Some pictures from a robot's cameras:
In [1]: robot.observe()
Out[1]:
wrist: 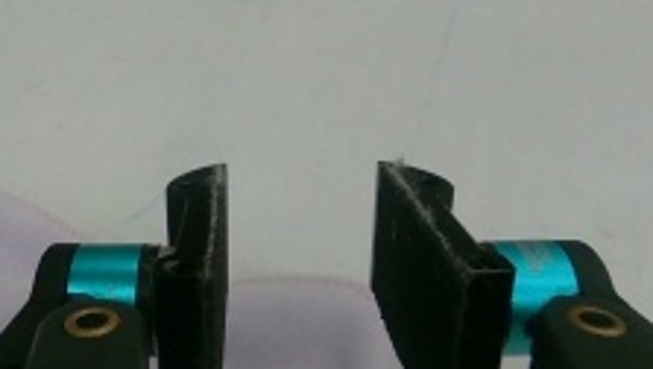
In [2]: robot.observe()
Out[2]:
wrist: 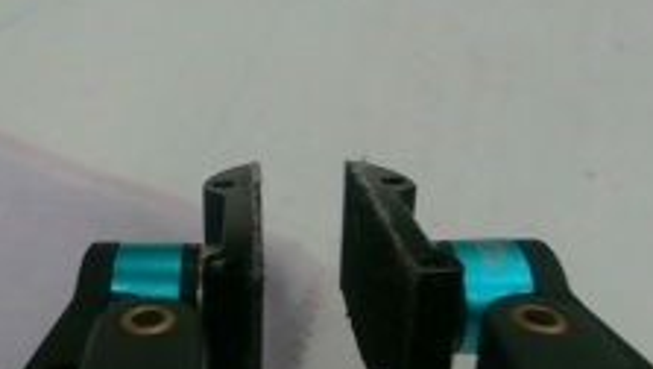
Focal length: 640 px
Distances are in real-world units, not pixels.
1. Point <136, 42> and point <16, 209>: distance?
6.3 centimeters
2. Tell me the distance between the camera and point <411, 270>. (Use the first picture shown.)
9.5 centimeters
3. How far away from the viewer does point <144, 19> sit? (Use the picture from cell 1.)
24.8 centimeters
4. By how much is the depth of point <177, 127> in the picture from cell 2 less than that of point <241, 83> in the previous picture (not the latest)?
6.4 centimeters
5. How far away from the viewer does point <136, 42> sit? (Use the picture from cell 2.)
18.0 centimeters
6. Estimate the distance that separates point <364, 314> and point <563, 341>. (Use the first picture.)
11.2 centimeters
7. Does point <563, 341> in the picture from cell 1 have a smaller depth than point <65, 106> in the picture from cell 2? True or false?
true
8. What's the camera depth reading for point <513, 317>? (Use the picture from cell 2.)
7.4 centimeters
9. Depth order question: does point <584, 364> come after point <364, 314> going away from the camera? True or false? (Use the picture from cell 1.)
false
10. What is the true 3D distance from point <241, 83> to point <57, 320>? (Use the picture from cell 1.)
17.0 centimeters
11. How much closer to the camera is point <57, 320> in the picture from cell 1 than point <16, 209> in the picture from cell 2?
7.6 centimeters
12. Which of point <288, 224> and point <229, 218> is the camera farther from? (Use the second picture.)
point <288, 224>
